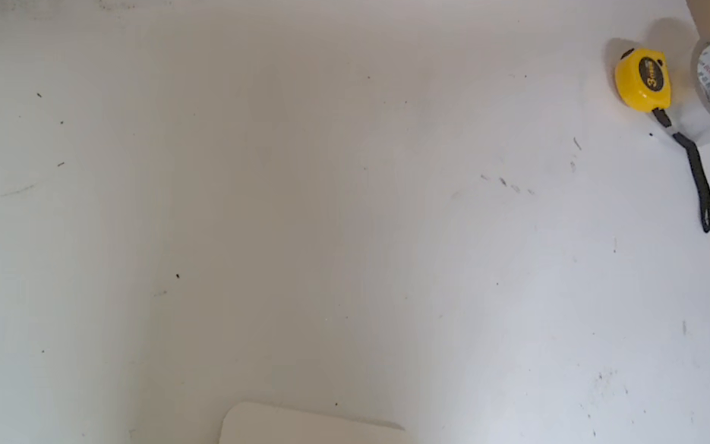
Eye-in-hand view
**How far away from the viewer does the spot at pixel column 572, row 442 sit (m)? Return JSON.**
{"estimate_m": 0.43}

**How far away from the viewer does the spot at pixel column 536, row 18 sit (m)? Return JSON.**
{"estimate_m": 0.53}

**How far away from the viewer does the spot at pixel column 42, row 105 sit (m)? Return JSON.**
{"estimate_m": 0.35}

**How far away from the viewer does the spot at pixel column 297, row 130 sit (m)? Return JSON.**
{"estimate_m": 0.41}

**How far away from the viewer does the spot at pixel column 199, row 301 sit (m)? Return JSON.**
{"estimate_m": 0.36}

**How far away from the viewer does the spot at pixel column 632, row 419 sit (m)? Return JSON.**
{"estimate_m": 0.45}

